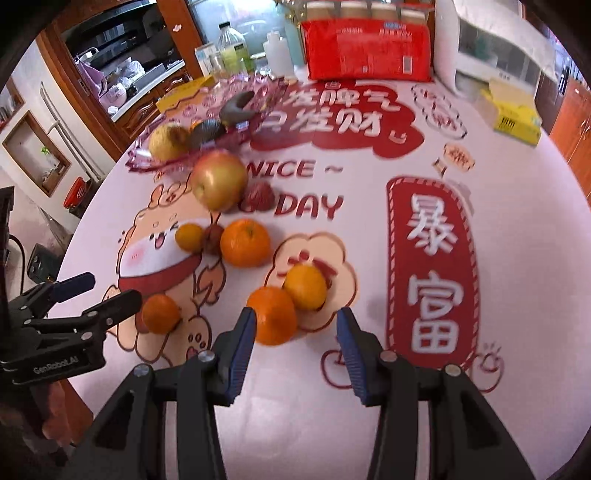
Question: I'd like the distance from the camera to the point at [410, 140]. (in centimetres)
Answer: 25.9 cm.

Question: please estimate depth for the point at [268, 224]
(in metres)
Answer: 0.232 m.

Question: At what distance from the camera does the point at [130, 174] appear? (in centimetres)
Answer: 37.0 cm.

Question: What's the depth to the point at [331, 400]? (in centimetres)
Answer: 14.8 cm.

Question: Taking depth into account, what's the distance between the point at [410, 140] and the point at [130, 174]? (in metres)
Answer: 0.531 m.

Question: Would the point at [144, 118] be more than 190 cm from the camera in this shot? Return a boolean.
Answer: False

